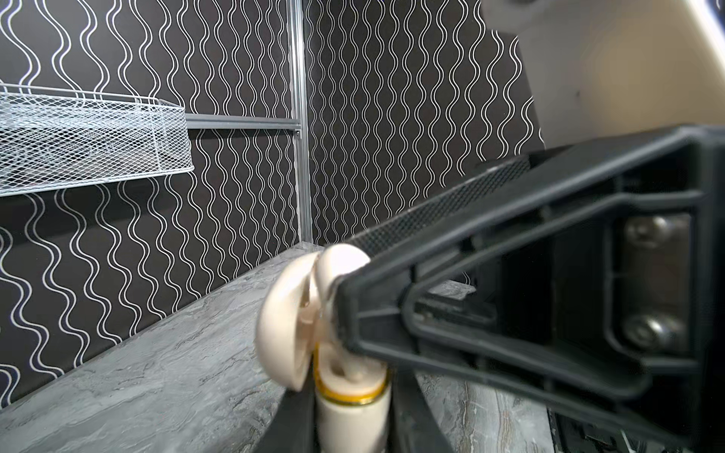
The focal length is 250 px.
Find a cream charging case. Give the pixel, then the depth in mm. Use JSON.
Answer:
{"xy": [353, 415], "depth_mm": 60}

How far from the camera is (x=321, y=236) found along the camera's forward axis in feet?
3.243

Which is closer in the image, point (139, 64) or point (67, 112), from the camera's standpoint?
point (67, 112)

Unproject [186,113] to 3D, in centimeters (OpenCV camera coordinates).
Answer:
(-39.1, -21.2, 58.5)

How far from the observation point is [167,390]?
40.2cm

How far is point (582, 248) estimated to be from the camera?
0.201ft

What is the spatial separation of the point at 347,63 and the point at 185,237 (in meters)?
0.631

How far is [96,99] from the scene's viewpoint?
45.1 cm

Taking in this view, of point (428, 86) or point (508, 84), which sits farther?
point (428, 86)

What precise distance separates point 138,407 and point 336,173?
69.2 centimetres

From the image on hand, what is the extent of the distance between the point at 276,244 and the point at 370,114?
51.3 cm

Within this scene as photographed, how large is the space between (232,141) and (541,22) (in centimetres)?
74.4

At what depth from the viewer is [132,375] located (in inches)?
16.75

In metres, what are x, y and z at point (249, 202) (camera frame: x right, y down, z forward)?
(-0.322, -0.028, 0.768)

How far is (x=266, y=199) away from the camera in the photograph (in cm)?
82.2

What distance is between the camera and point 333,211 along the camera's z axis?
36.57 inches

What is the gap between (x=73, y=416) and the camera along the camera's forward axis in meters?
0.364

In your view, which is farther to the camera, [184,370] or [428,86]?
[428,86]
